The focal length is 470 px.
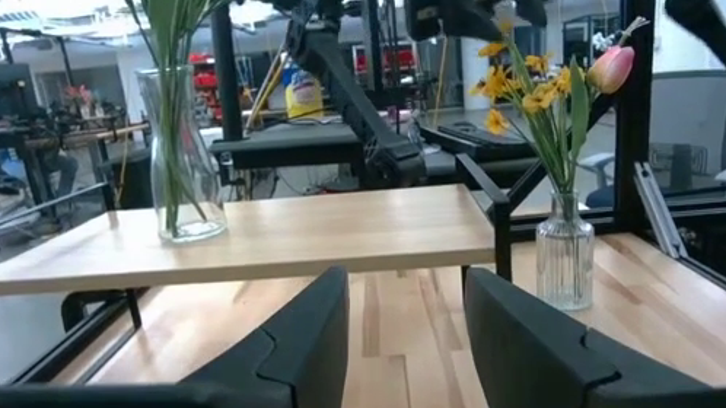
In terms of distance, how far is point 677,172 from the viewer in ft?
8.615

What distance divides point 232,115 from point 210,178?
79.2cm

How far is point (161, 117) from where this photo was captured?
15.24 inches

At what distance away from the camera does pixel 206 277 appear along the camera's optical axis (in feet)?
1.107

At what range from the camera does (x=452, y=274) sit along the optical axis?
643 mm

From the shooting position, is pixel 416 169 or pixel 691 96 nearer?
pixel 416 169

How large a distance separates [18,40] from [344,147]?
4124 mm

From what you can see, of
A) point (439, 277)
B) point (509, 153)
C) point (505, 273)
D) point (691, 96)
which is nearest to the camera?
point (505, 273)

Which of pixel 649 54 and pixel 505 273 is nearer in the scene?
pixel 505 273

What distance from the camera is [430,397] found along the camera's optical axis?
1.330 ft

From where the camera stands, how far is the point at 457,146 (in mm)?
1153

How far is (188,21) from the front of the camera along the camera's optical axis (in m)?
0.373

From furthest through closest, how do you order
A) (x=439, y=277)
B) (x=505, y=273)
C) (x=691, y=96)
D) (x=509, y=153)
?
(x=691, y=96), (x=509, y=153), (x=439, y=277), (x=505, y=273)

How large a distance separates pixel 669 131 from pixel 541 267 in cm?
270.1

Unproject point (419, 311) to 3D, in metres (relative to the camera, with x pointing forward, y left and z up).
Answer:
(0.553, -0.066, -0.126)

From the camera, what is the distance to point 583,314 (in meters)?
0.510

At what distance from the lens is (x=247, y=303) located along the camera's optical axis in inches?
24.33

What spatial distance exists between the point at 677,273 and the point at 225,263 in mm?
547

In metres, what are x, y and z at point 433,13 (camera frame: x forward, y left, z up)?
(0.510, -0.077, 0.206)

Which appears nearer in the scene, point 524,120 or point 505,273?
point 505,273

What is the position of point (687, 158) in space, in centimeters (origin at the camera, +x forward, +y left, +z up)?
(257.1, -178.9, 25.3)

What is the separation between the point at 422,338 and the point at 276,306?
0.202m

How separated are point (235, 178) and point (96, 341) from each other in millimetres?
679
